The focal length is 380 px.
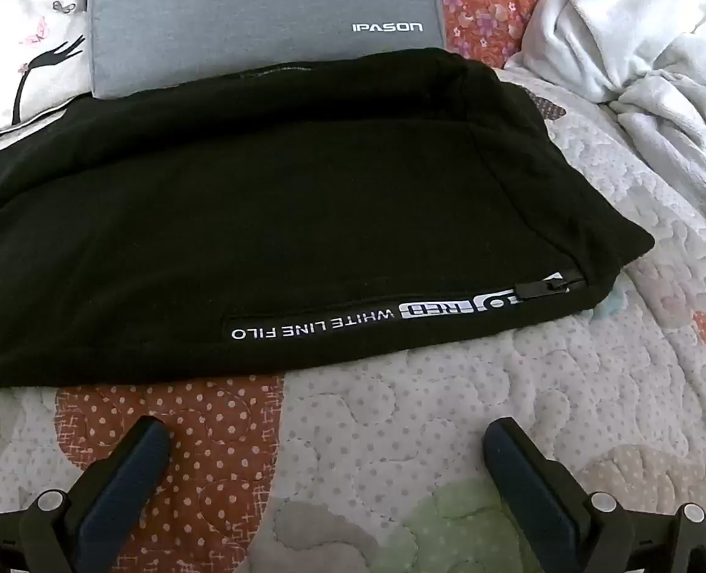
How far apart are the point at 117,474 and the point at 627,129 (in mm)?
451

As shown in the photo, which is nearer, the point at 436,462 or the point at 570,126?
the point at 436,462

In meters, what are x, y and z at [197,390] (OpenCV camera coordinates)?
(-0.052, 0.034, 0.116)

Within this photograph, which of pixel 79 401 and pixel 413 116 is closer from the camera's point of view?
pixel 79 401

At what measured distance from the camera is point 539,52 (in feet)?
1.204

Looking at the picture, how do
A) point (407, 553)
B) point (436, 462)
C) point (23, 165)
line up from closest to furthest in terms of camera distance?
1. point (407, 553)
2. point (436, 462)
3. point (23, 165)

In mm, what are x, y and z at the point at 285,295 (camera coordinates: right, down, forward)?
(-25, 3, 139)

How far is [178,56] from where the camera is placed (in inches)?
11.76

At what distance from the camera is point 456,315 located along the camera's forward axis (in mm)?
140

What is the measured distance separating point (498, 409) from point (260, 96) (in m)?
0.211

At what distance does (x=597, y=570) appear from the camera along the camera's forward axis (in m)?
0.044

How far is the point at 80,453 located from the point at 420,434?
0.113 metres

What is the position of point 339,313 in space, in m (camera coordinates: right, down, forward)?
(-0.005, 0.010, 0.136)

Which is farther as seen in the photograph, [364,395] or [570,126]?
[570,126]

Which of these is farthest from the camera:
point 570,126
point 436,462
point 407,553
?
point 570,126

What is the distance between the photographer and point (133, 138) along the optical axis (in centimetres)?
19.5

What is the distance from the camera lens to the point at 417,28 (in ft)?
1.040

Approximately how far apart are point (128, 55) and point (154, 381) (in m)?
0.359

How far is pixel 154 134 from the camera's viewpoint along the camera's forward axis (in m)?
0.199

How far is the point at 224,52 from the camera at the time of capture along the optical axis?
0.305 metres

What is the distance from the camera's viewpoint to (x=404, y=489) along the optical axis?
0.100m

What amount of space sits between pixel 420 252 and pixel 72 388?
0.489 feet

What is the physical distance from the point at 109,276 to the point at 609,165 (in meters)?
0.332
